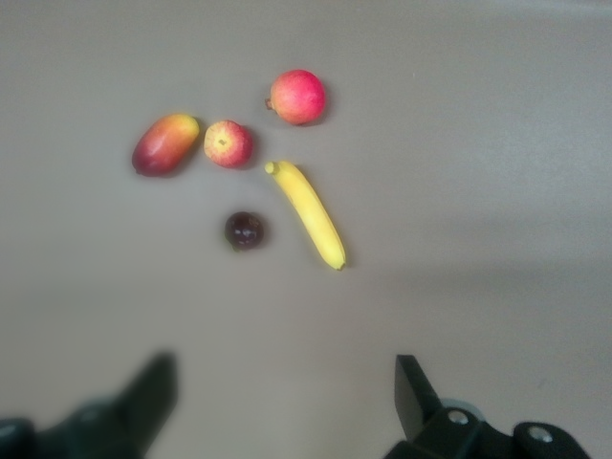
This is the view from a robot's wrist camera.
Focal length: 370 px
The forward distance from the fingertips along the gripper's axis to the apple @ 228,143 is 15.2 inches.
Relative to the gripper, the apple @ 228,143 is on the left.
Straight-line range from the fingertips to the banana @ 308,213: 15.6 inches.
